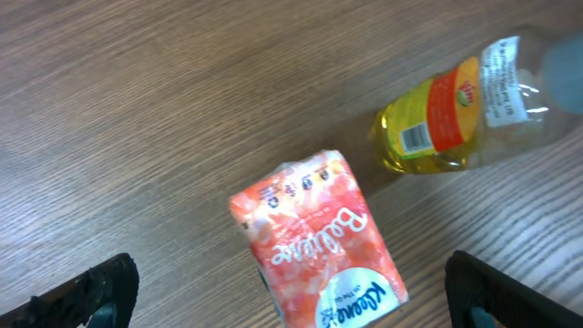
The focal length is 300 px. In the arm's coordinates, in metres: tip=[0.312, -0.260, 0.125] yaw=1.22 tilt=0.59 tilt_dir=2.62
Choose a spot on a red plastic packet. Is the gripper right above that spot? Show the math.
Red plastic packet: pixel (302, 215)
Going straight down, the gripper lands at: (282, 255)
Error right in the image ≈ 0.009 m
Error up in the image ≈ 0.016 m
Image right, in the arm's axes = (cos(yaw), sin(yaw)) = (cos(1.22), sin(1.22)) = (0.344, 0.939)
Image up, in the arm's axes = (-sin(yaw), cos(yaw)) = (-0.939, 0.344)
Move = error right × image right + error up × image up = 0.009 × (0.344, 0.939) + 0.016 × (-0.939, 0.344) = (-0.012, 0.014) m
Target = tip + move = (0.312, -0.260) + (-0.012, 0.014) = (0.300, -0.246) m
Distance to move = √((-0.012)² + 0.014²) = 0.018 m
Lined up (within 0.02 m)? 0.018 < 0.02, so yes
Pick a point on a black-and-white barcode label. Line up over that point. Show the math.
Black-and-white barcode label: pixel (503, 103)
Going straight down, the gripper lands at: (282, 255)
Error right in the image ≈ 0.091 m
Error up in the image ≈ 0.064 m
Image right, in the arm's axes = (cos(yaw), sin(yaw)) = (cos(1.22), sin(1.22)) = (0.344, 0.939)
Image up, in the arm's axes = (-sin(yaw), cos(yaw)) = (-0.939, 0.344)
Move = error right × image right + error up × image up = 0.091 × (0.344, 0.939) + 0.064 × (-0.939, 0.344) = (-0.029, 0.107) m
Target = tip + move = (0.312, -0.260) + (-0.029, 0.107) = (0.283, -0.153) m
Distance to move = √((-0.029)² + 0.107²) = 0.111 m
Lined up to begin with (within 0.02 m)? 0.111 ≥ 0.02, so no
